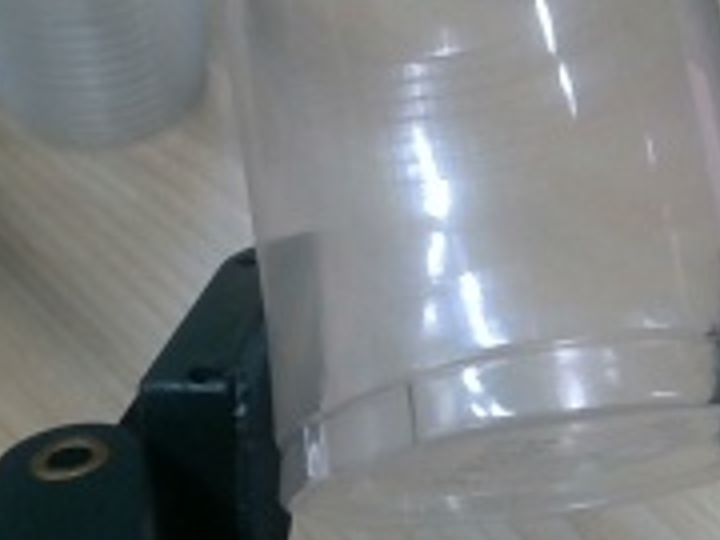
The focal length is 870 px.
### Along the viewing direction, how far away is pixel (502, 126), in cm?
Looking through the camera, pixel (502, 126) is about 7.0 centimeters away.

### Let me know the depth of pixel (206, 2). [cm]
From the lens, pixel (206, 2) is about 27.6 centimeters away.

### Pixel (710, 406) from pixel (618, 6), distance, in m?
The actual distance between pixel (710, 406) and pixel (618, 6) is close to 0.034 meters.

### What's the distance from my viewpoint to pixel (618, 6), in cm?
The distance from the camera to pixel (618, 6) is 7.2 centimeters.

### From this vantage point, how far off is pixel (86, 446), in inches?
In camera coordinates, pixel (86, 446) has a depth of 2.8 inches.

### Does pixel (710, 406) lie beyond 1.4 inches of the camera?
Yep

